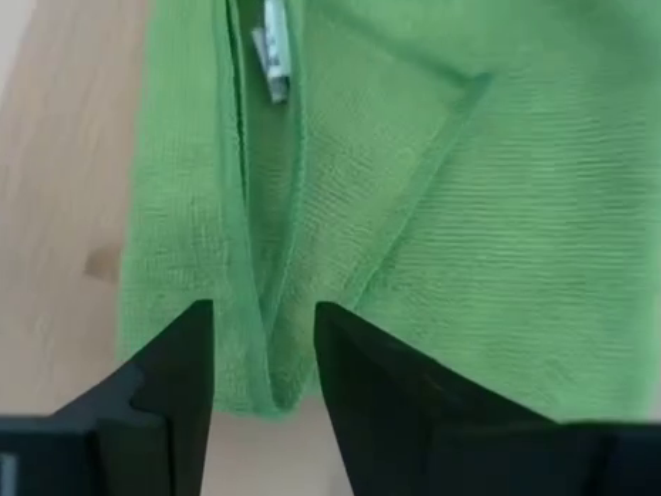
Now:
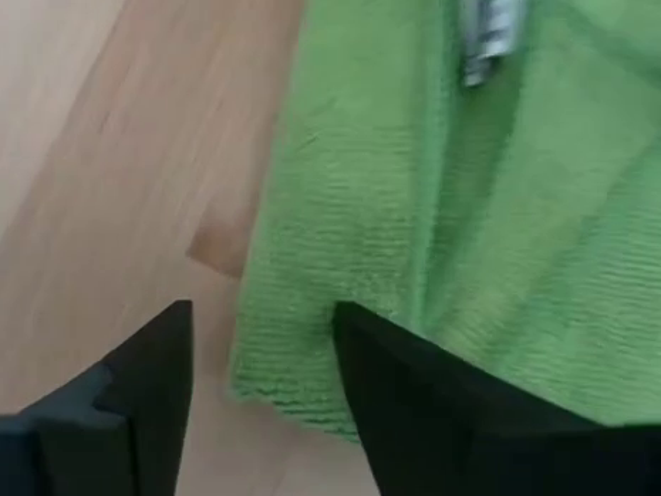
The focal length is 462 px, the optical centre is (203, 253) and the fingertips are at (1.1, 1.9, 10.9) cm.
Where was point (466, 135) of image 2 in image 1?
[283, 142]
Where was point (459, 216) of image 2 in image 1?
[282, 211]
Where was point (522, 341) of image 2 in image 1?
[358, 308]
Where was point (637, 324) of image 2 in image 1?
[456, 281]
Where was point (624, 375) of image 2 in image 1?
[442, 325]
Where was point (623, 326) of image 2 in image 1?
[444, 284]
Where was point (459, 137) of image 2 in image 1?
[277, 145]
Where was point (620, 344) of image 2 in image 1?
[440, 300]
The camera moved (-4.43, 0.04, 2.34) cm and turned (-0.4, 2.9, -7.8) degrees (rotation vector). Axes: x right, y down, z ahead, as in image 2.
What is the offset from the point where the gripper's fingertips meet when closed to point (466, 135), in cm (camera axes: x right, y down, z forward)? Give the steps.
Same point in image 1: (283, 142)
Lens distortion: small
With the camera's turn undone = (283, 142) rotated by (0.4, -2.9, 7.8) degrees = (274, 150)
Parallax in x = 274 - 466 = -192 px
Pixels from centre = 274 - 203 = 71 px
Depth = (focal length × move right - pixels from centre × move ahead) / parallax = (462 × (-4.43) - 71 × 2.34) / (-192) = (-2046.66 - 166.14) / (-192) = -2212.8 / (-192) = 11.5 cm
Right of the camera = (x - centre x) × depth / focal length = (466 - 203) × 11.5 / 462 = 6.5 cm
Down from the camera = (y - centre y) × depth / focal length = (135 - 253) × 11.5 / 462 = -2.9 cm
Offset = (right, down, depth) - fingertips = (6.5, -2.9, 11.5) - (1.1, 1.9, 10.9) = (5.4, -4.8, 0.6) cm
Between the fingers? no
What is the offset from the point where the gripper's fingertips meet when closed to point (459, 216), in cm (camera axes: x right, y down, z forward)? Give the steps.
Same point in image 1: (282, 211)
Lens distortion: small
With the camera's turn undone = (282, 211) rotated by (0.4, -2.9, 7.8) degrees = (263, 218)
Parallax in x = 263 - 459 = -196 px
Pixels from centre = 263 - 203 = 60 px
Depth = (focal length × move right - pixels from centre × move ahead) / parallax = (462 × (-4.43) - 60 × 2.34) / (-196) = (-2046.66 - 140.4) / (-196) = -2187.06 / (-196) = 11.2 cm
Right of the camera = (x - centre x) × depth / focal length = (459 - 203) × 11.2 / 462 = 6.2 cm
Down from the camera = (y - centre y) × depth / focal length = (216 - 253) × 11.2 / 462 = -0.9 cm
Offset = (right, down, depth) - fingertips = (6.2, -0.9, 11.2) - (1.1, 1.9, 10.9) = (5.1, -2.8, 0.3) cm
Between the fingers? no
